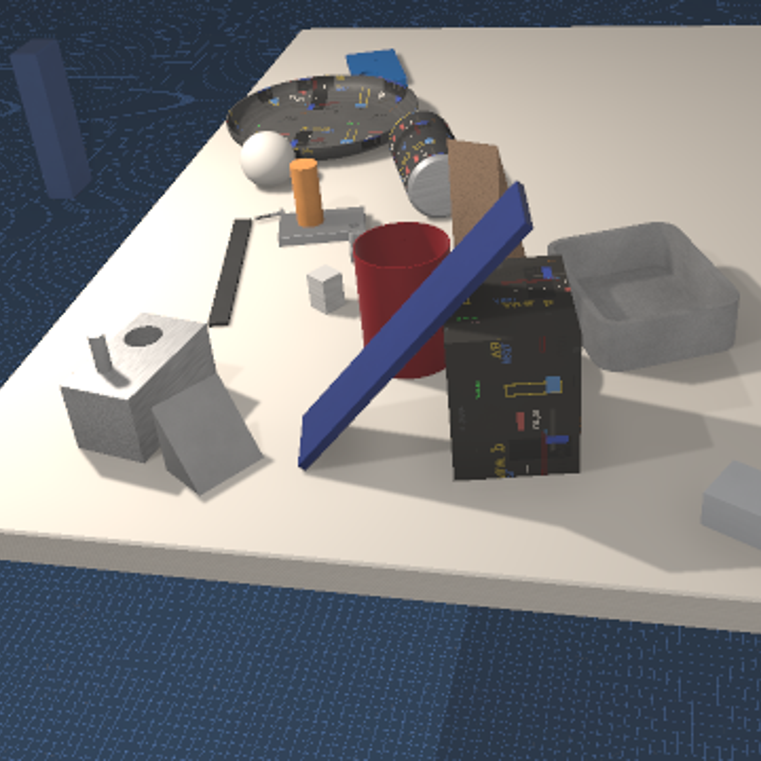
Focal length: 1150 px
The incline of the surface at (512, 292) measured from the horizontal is 0 degrees.
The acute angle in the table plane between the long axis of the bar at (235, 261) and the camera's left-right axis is 89 degrees.
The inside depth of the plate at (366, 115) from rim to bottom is 1 inch.
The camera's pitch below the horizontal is 35 degrees.
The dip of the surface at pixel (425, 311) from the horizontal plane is 48 degrees.
